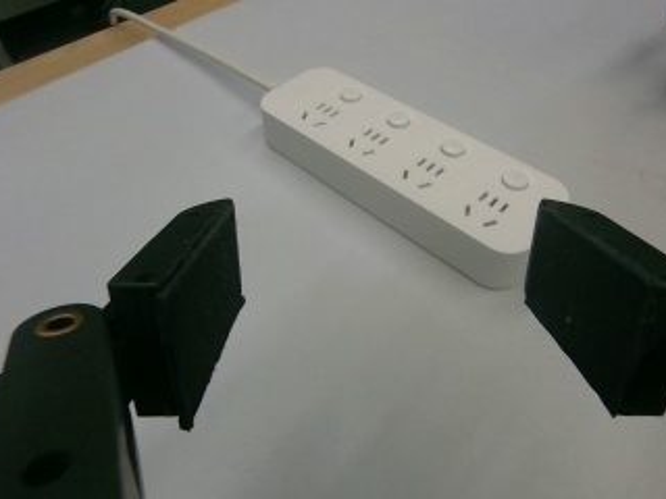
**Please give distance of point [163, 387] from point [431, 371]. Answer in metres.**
0.164 m.

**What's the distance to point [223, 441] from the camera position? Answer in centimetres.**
20.5 cm.

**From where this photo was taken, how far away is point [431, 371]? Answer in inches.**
8.7 in.

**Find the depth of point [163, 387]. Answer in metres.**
0.080 m.

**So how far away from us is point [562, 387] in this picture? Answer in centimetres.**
21.1 cm.

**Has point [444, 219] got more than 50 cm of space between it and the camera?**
No.

